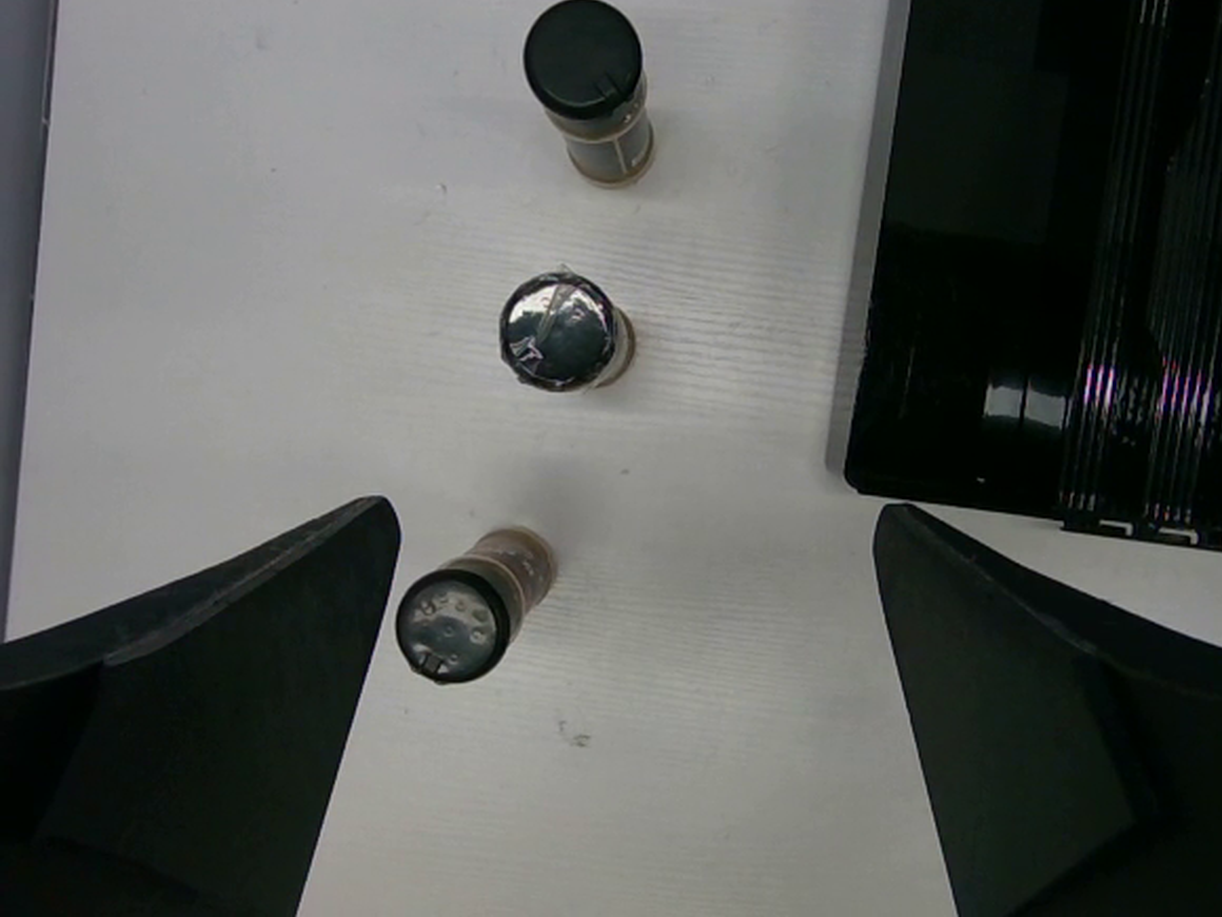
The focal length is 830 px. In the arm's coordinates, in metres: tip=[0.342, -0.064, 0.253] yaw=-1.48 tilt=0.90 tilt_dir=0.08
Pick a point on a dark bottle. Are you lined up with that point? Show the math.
Dark bottle: at (470, 608)
Where the gripper would land, going straight down: (652, 467)
Error right in the image ≈ -0.061 m
Error up in the image ≈ -0.045 m
Image right, in the arm's axes = (cos(yaw), sin(yaw)) = (cos(-1.48), sin(-1.48)) = (0.091, -0.996)
Image up, in the arm's axes = (-sin(yaw), cos(yaw)) = (0.996, 0.091)
Move = error right × image right + error up × image up = -0.061 × (0.091, -0.996) + (-0.045) × (0.996, 0.091) = (-0.050, 0.057) m
Goal = tip + move = (0.342, -0.064) + (-0.050, 0.057) = (0.292, -0.007) m
Length of the move = √((-0.050)² + 0.057²) = 0.076 m
Lined up (within 0.02 m)? 0.076 ≥ 0.02, so no
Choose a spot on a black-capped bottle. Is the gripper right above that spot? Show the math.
Black-capped bottle: at (588, 91)
Where the gripper would land, going straight down: (652, 467)
Error right in the image ≈ -0.020 m
Error up in the image ≈ 0.132 m
Image right, in the arm's axes = (cos(yaw), sin(yaw)) = (cos(-1.48), sin(-1.48)) = (0.091, -0.996)
Image up, in the arm's axes = (-sin(yaw), cos(yaw)) = (0.996, 0.091)
Move = error right × image right + error up × image up = -0.020 × (0.091, -0.996) + 0.132 × (0.996, 0.091) = (0.130, 0.032) m
Goal = tip + move = (0.342, -0.064) + (0.130, 0.032) = (0.472, -0.032) m
Length of the move = √(0.130² + 0.032²) = 0.134 m
Lined up (within 0.02 m)? 0.134 ≥ 0.02, so no
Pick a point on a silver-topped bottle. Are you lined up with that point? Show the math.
Silver-topped bottle: at (563, 332)
Where the gripper would land, going straight down: (652, 467)
Error right in the image ≈ -0.029 m
Error up in the image ≈ 0.051 m
Image right, in the arm's axes = (cos(yaw), sin(yaw)) = (cos(-1.48), sin(-1.48)) = (0.091, -0.996)
Image up, in the arm's axes = (-sin(yaw), cos(yaw)) = (0.996, 0.091)
Move = error right × image right + error up × image up = -0.029 × (0.091, -0.996) + 0.051 × (0.996, 0.091) = (0.048, 0.034) m
Goal = tip + move = (0.342, -0.064) + (0.048, 0.034) = (0.390, -0.030) m
Length of the move = √(0.048² + 0.034²) = 0.059 m
Lined up (within 0.02 m)? 0.059 ≥ 0.02, so no
